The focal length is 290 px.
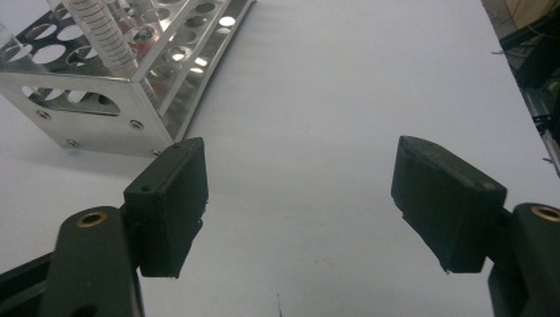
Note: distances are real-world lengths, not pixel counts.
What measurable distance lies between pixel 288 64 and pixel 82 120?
6.76 inches

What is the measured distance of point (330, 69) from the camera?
10.20 inches

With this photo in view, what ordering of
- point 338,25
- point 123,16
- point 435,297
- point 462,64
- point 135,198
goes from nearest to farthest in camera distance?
point 135,198 → point 435,297 → point 123,16 → point 462,64 → point 338,25

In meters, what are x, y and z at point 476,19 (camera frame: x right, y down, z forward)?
(0.198, -0.140, 0.287)

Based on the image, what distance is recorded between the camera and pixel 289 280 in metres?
0.153

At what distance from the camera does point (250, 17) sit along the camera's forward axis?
0.326 meters

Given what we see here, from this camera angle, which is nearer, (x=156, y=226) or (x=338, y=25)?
(x=156, y=226)

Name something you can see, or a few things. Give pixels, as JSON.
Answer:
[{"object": "clear graduated tube", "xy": [99, 29]}]

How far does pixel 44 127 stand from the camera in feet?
0.669

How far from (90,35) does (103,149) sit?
9.8cm

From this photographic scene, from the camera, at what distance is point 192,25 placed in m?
0.237

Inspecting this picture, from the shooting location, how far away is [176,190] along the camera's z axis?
76 mm

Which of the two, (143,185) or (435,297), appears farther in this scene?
(435,297)

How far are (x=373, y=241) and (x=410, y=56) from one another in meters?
0.185

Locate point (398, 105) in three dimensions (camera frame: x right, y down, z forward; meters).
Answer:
(0.094, -0.042, 0.226)

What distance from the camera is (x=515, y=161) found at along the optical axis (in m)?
0.187

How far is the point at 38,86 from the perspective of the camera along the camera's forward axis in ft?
0.549

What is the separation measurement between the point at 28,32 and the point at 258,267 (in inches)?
8.33
